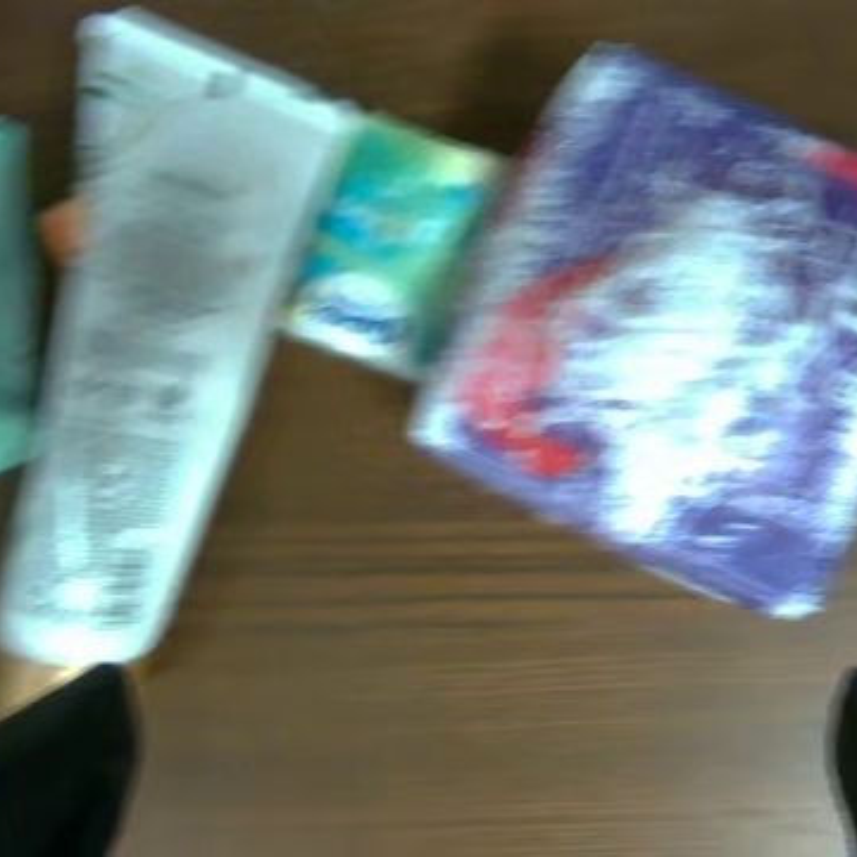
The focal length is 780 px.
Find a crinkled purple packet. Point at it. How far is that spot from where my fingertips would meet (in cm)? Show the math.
Where the fingertips would meet: pixel (474, 709), depth ≈ 9.5 cm
Crinkled purple packet: pixel (724, 270), depth ≈ 20.1 cm
Ahead = object depth - fingertip depth = 20.1 - 9.5 = 10.6 cm
Right of the fingertips ≈ 6.5 cm
Down from the fingertips ≈ -7.5 cm
Total distance = sqrt(ahead^2 + right^2 + down^2) = sqrt(10.6^2 + 6.5^2 + (-7.5)^2) = 14.5 cm
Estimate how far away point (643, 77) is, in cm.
20.9
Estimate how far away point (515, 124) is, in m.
0.273
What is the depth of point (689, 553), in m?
0.203
